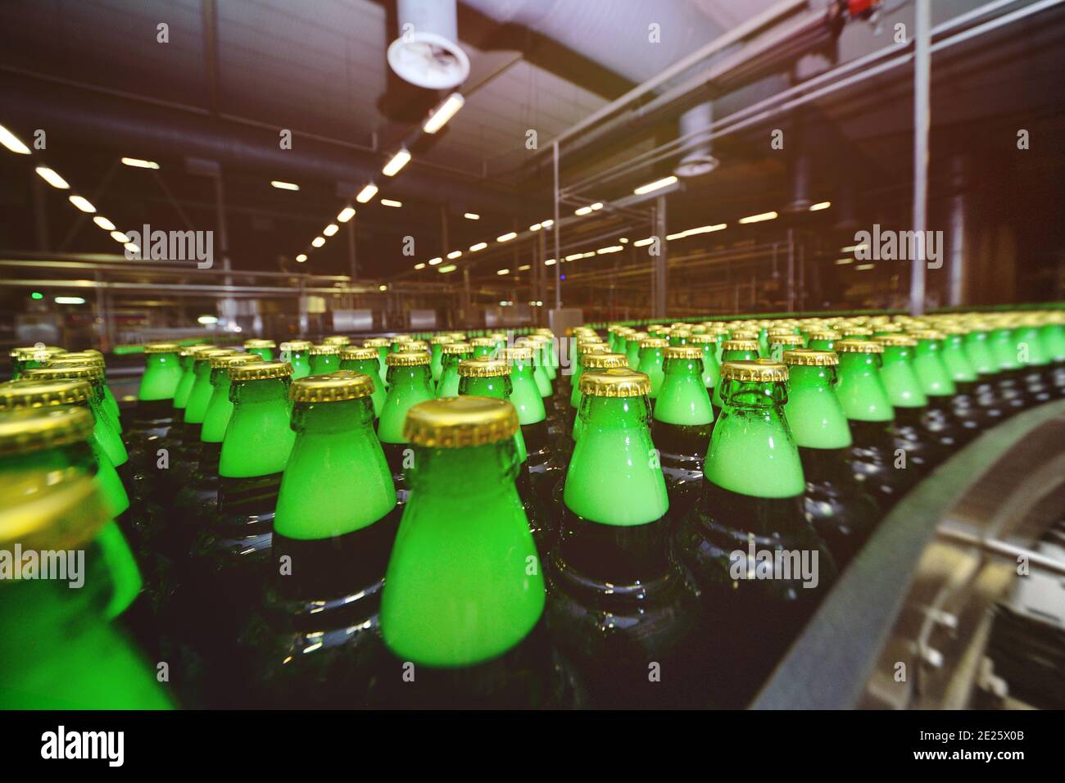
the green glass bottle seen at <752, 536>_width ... 0.065 m
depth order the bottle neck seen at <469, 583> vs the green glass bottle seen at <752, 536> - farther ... the green glass bottle
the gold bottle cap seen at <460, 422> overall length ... 0.033 m
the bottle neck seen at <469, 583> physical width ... 0.044 m
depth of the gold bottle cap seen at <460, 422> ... 0.148 m
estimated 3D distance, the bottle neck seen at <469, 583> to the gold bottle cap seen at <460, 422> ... 0.047 m
